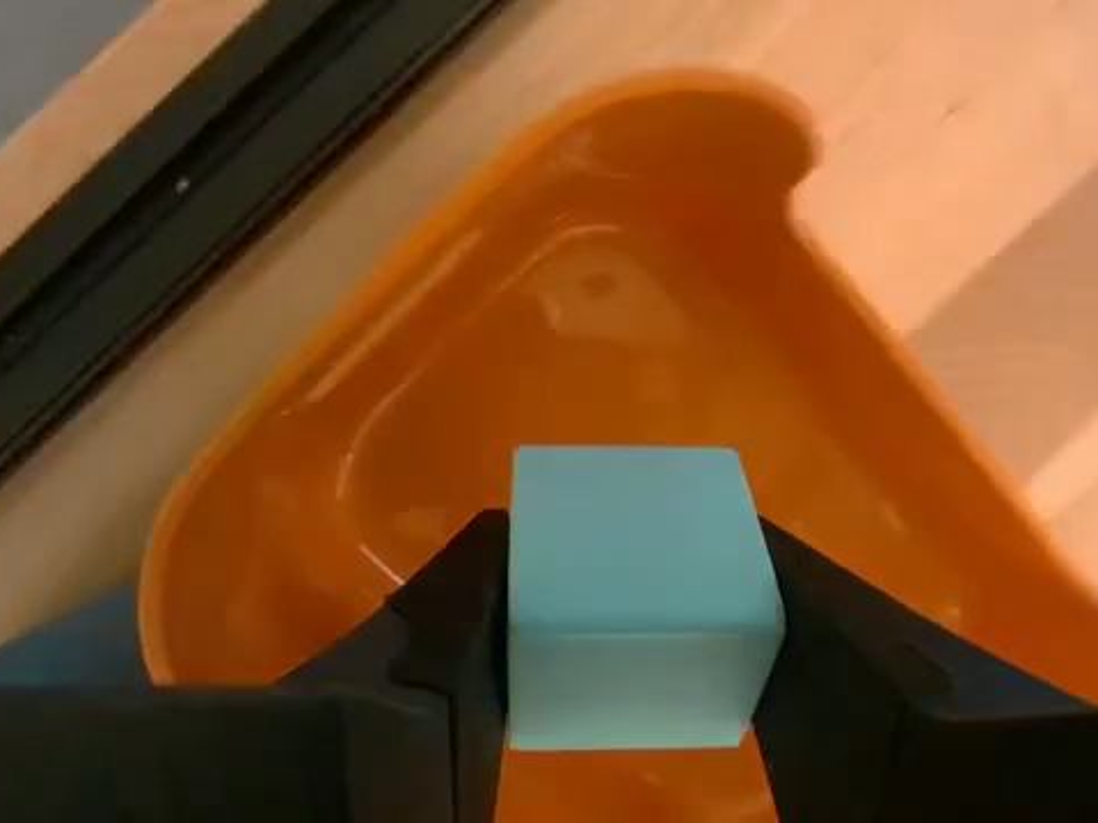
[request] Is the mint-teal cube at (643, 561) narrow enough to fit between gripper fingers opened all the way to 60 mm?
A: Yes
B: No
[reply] A
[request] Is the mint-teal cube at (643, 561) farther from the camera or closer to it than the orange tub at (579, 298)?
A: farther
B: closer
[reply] B
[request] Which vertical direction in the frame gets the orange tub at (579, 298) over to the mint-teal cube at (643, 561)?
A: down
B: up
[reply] A
